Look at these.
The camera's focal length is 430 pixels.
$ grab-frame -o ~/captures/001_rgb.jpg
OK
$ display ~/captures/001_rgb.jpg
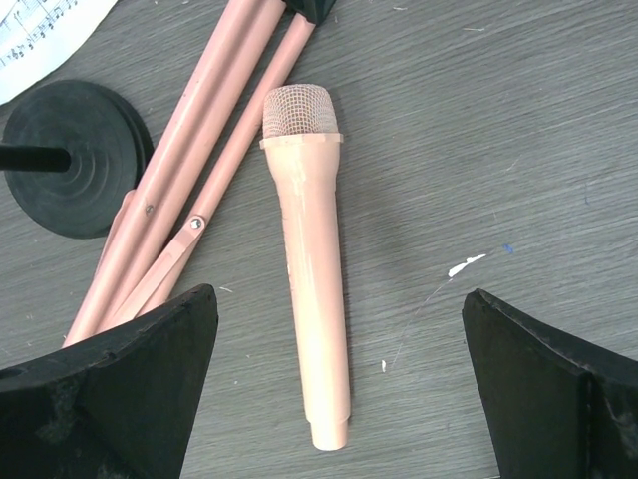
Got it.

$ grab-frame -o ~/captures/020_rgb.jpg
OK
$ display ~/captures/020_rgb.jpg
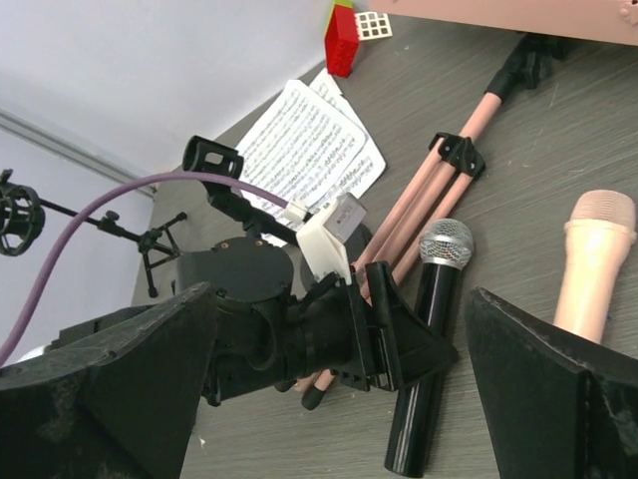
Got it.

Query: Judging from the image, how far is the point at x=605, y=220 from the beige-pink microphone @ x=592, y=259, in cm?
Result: 3.1 cm
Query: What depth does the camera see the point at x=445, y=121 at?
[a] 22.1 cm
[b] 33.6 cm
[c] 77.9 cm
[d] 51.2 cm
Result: d
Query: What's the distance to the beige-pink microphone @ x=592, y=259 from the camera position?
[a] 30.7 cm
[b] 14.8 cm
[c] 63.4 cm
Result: a
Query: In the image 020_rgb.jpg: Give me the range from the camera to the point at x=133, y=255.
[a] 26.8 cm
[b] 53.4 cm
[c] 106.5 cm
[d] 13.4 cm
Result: c
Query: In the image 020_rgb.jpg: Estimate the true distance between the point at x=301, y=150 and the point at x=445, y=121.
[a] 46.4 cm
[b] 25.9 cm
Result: b
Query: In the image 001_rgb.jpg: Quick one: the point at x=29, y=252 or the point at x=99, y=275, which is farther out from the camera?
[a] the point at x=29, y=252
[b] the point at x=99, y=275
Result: a
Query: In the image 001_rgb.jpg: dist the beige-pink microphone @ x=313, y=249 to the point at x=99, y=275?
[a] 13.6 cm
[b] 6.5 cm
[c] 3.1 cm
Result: a
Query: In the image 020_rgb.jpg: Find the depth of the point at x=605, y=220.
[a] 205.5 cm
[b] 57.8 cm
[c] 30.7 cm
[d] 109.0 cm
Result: c
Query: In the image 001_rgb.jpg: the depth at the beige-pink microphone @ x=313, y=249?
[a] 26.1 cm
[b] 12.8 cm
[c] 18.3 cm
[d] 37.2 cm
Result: a
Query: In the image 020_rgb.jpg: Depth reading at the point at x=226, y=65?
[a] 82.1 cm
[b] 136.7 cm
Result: a
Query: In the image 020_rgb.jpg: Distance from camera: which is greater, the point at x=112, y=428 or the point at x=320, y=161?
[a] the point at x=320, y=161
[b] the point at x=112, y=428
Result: a
